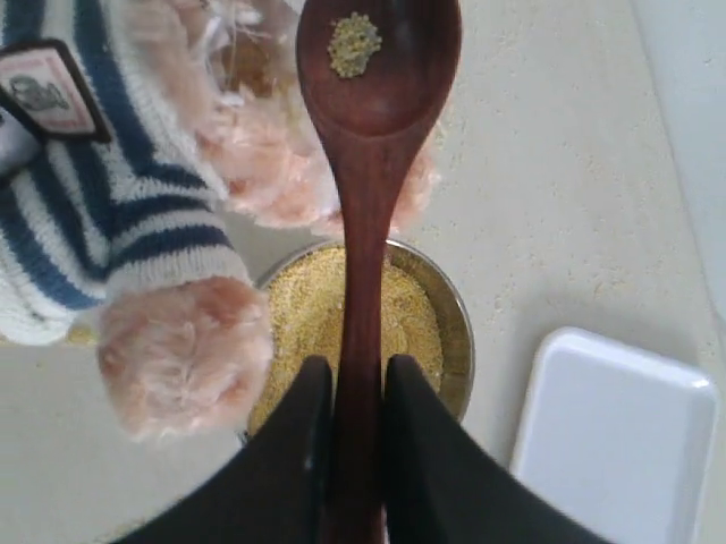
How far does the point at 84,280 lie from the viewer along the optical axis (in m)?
0.180

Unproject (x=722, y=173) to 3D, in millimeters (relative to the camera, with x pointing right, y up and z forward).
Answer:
(286, 59, 448)

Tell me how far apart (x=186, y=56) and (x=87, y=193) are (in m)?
0.055

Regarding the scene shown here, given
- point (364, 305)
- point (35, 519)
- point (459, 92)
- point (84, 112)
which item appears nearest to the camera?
point (364, 305)

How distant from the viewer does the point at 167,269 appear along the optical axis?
170 mm

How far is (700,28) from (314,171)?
0.384 m

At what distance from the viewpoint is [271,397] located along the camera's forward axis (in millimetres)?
286

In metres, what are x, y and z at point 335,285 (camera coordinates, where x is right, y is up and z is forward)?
(-0.014, -0.020, 0.312)

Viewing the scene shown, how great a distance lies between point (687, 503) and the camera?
0.458m

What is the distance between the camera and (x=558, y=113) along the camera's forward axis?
431mm

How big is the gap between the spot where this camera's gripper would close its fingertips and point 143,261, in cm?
8.8

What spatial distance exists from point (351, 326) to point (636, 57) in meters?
0.464

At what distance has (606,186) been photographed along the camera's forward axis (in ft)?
1.464

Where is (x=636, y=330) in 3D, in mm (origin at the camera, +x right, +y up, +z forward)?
(220, -65, 451)

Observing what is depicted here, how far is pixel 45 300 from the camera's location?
176 mm

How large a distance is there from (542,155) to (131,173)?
0.325m

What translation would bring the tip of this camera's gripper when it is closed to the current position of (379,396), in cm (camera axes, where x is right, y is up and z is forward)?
(0.4, 0.5, -1.9)

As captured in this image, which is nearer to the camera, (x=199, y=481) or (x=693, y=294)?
(x=199, y=481)

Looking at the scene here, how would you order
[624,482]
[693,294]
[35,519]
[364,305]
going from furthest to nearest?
[693,294], [624,482], [35,519], [364,305]

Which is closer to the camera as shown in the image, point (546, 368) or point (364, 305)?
point (364, 305)

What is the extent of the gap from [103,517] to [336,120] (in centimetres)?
27.9

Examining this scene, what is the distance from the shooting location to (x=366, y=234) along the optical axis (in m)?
0.108

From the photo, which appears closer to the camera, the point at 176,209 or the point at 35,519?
the point at 176,209

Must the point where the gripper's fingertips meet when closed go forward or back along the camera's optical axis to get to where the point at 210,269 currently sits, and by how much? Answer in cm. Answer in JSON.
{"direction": "forward", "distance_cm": 5.5}

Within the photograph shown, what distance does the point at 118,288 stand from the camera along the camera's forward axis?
0.169m

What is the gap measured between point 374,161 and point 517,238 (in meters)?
0.320

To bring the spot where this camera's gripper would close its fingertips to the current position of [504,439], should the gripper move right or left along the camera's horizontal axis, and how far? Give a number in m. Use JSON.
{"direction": "right", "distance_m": 0.101}
